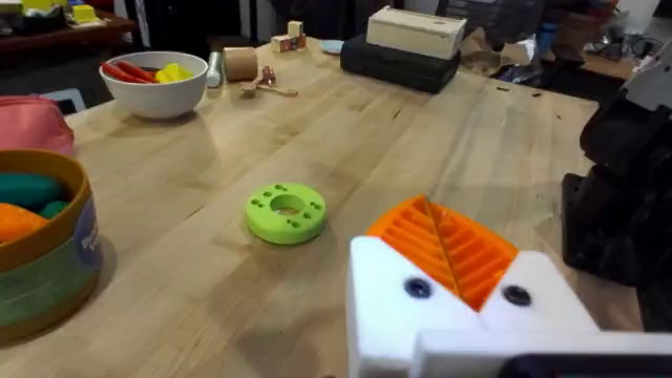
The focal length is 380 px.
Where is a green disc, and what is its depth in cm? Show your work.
Location: (286, 206)
Opposite edges: (246, 213), (324, 213)
Size in the image = 324 - 246 = 78 px
True size ≈ 8.3 cm
Distance from the camera = focal length × true size / size in the image = 380 × 8.3 / 78 = 40.4 cm
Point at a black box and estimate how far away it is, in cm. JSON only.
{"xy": [416, 71], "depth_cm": 77.5}
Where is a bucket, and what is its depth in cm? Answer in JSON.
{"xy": [53, 258], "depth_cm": 27.0}
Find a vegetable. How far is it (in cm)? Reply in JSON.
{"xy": [127, 67], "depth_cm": 59.4}
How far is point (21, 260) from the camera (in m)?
0.252
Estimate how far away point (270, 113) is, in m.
0.649
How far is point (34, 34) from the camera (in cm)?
120.7
